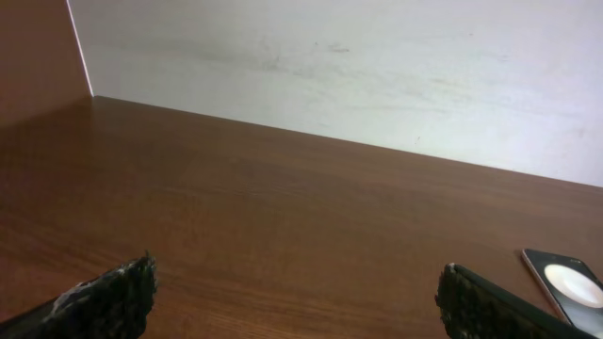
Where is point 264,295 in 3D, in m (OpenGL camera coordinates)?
(-0.035, -0.118, -0.288)

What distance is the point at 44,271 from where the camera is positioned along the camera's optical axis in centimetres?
28.0

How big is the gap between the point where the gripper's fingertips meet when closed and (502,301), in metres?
0.05

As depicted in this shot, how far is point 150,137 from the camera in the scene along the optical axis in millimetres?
535

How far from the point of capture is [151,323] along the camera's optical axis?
0.25 m

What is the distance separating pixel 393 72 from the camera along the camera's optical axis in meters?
0.55

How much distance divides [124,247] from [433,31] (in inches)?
21.52

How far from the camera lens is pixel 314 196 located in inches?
17.38

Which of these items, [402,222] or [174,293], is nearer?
[174,293]

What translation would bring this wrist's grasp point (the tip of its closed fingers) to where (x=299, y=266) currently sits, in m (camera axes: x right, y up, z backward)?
(-0.002, -0.068, -0.229)

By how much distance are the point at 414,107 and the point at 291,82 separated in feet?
0.78

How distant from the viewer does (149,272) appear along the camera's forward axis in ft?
0.30

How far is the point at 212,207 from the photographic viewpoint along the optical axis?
1.278 feet

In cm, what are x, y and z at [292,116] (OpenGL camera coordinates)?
(-1.9, 11.0, -62.3)

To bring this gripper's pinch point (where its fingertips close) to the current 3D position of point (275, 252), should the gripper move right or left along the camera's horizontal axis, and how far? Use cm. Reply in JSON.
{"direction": "left", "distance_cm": 2.8}

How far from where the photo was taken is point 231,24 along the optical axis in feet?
1.83

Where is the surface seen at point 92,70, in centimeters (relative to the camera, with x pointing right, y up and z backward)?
(-44.7, 21.5, -64.7)

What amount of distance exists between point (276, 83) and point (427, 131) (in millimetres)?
307

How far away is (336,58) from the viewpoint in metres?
0.56

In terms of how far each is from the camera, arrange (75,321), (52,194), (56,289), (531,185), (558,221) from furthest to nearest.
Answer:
(531,185)
(558,221)
(52,194)
(56,289)
(75,321)

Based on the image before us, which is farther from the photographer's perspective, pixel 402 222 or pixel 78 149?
pixel 78 149

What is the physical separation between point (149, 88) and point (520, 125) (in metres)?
0.74

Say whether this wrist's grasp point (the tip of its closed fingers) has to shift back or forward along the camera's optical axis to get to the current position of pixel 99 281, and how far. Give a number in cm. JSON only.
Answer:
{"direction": "back", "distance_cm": 2.0}

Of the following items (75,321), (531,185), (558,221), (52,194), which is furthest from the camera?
(531,185)

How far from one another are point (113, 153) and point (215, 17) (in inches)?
11.81

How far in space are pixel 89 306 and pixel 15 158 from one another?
0.51 m

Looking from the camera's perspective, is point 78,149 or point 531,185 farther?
point 531,185
